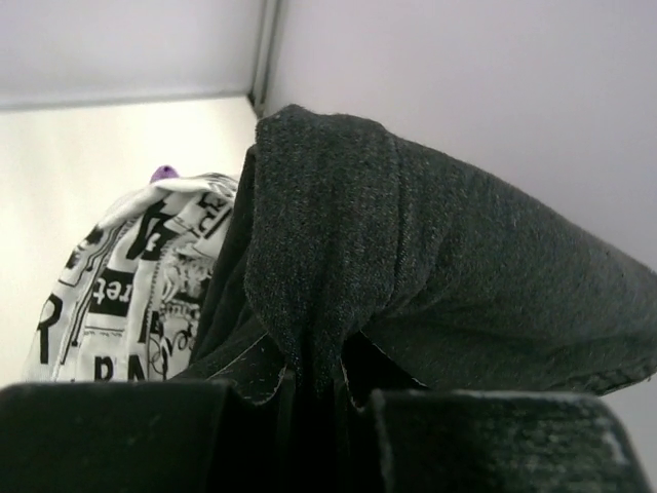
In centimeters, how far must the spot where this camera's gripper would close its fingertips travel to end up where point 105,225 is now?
16.8

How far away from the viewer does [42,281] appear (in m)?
0.419

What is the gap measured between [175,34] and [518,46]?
18.77 inches

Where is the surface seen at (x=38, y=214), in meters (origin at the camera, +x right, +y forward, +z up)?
(-0.334, 0.458, 0.041)

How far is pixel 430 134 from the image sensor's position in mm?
391

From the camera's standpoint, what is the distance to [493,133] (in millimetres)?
330

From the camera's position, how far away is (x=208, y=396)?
33 millimetres

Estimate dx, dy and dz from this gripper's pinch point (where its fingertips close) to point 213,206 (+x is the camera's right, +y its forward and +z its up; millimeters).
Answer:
(-75, 124, 49)

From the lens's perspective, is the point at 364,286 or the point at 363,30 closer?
the point at 364,286

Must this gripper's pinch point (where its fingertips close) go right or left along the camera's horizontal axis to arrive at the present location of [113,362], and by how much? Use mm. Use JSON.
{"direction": "left", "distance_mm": 135}

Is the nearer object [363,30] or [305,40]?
[363,30]

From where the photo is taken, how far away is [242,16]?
0.587m

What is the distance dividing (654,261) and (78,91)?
690mm

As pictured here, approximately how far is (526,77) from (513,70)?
0.49 inches

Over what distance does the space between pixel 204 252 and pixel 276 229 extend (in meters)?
0.208

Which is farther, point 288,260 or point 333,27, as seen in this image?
point 333,27

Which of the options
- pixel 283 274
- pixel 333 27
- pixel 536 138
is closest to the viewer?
pixel 283 274

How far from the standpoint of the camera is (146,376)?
0.843ft

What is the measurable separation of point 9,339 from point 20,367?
31mm

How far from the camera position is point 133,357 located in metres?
0.263

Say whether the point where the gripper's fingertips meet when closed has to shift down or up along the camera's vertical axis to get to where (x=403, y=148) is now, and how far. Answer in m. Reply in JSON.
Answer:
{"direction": "up", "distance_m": 0.047}

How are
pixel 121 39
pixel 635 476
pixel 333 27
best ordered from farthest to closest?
pixel 121 39, pixel 333 27, pixel 635 476

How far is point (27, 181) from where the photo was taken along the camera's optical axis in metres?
0.477

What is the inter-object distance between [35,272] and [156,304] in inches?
9.12

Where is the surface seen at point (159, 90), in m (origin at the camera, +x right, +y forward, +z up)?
(-0.263, 0.621, 0.248)

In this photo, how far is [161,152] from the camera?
1.821 feet

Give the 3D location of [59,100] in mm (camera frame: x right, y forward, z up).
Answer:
(-383, 565, 213)
